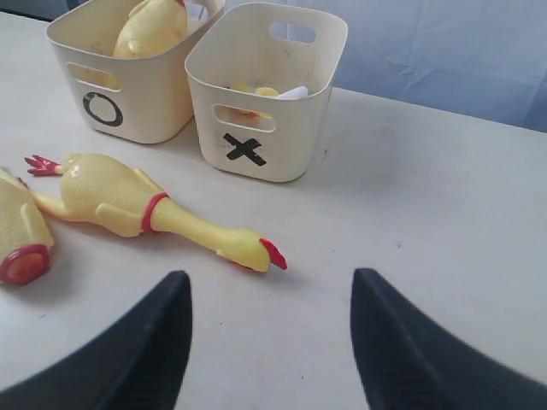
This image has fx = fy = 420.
From the camera's viewpoint, the closer of the point at x=512, y=190 and the point at x=113, y=252 is the point at x=113, y=252.
Between the point at x=338, y=128 and the point at x=322, y=252, the more distant from the lens is the point at x=338, y=128.
The segment joining the point at x=113, y=252 and the point at x=514, y=314 has a length of 44 cm.
The camera is separated from the point at x=60, y=329 by 42 cm.
The estimated depth of the point at x=514, y=314 from the camera is 45 cm.
